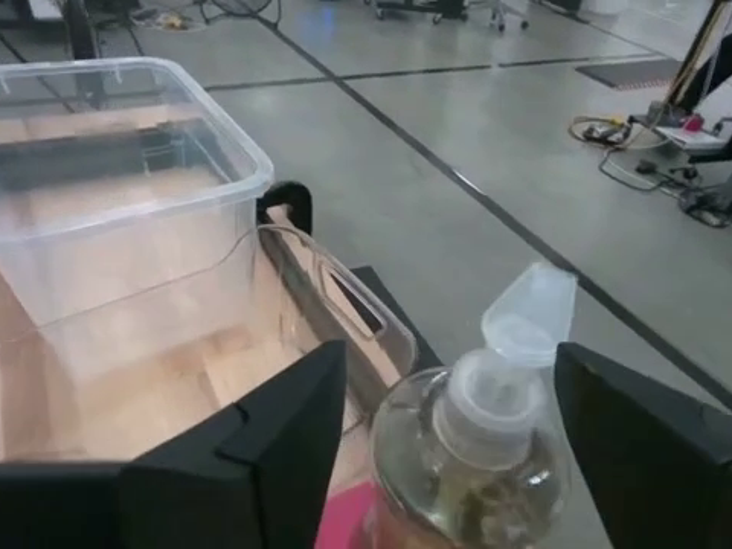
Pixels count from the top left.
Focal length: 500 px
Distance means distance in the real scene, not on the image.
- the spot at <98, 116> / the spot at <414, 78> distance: 317 centimetres
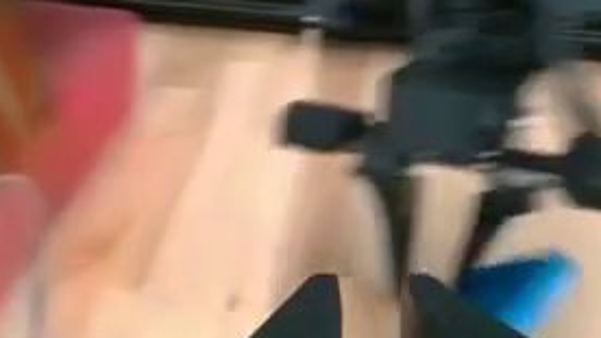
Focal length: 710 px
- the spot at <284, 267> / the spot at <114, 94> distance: 18 centimetres
